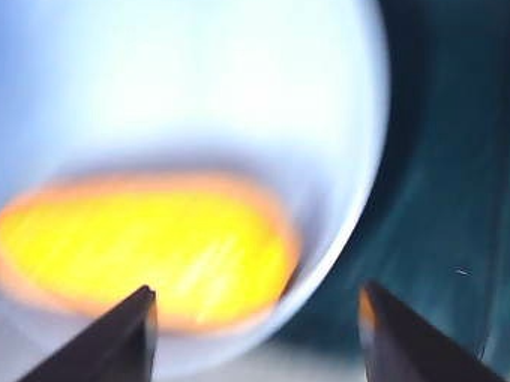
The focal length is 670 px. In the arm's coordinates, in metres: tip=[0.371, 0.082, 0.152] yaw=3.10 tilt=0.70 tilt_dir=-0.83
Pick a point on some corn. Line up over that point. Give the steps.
Corn: pixel (141, 252)
Where the gripper would land: (439, 267)
Offset right in the picture ≈ -0.086 m
Offset up in the picture ≈ 0.003 m
Picture right, in the arm's axes = (cos(yaw), sin(yaw)) = (cos(3.10), sin(3.10)) = (-0.999, 0.042)
Picture up, in the arm's axes = (-sin(yaw), cos(yaw)) = (-0.042, -0.999)
Move = offset right × picture right + offset up × picture up = -0.086 × (-0.999, 0.042) + 0.003 × (-0.042, -0.999) = (0.086, -0.007) m
Target = tip + move = (0.371, 0.082) + (0.086, -0.007) = (0.457, 0.075) m
Distance to move = √(0.086² + (-0.007)²) = 0.086 m
Already lined up (within 0.02 m)? 0.086 ≥ 0.02, so no
